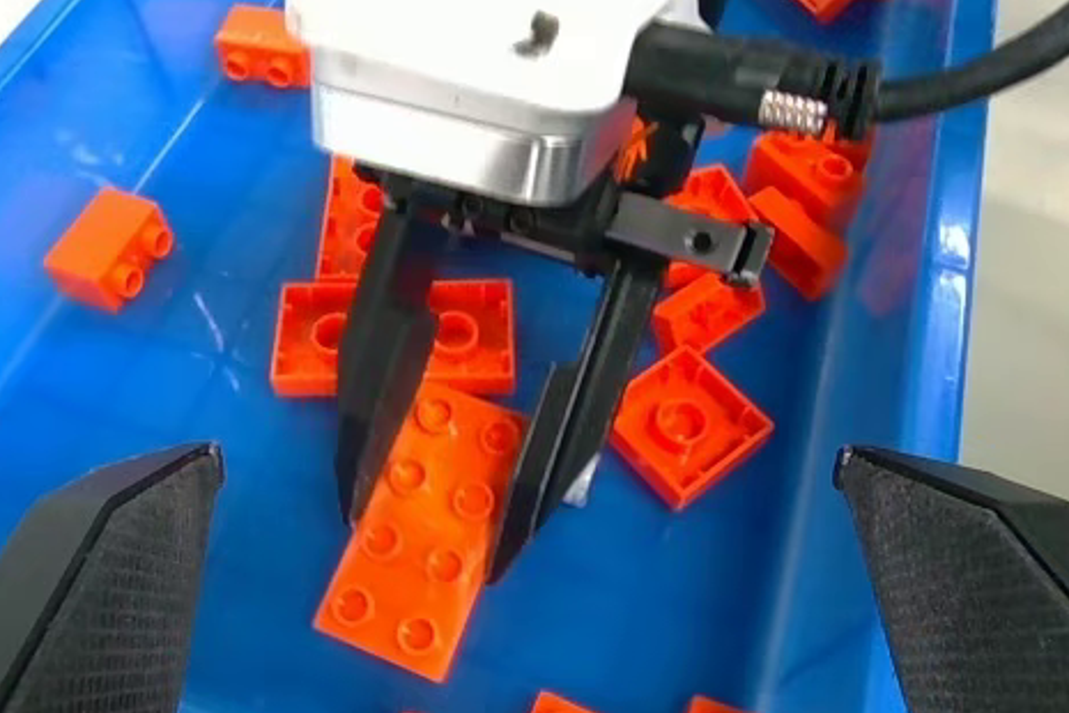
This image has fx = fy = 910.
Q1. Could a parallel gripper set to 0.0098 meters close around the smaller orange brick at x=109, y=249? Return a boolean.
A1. False

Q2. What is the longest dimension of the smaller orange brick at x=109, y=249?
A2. Roughly 3.3 centimeters.

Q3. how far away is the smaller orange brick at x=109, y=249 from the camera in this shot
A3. The camera is 23.7 centimeters from the smaller orange brick at x=109, y=249.

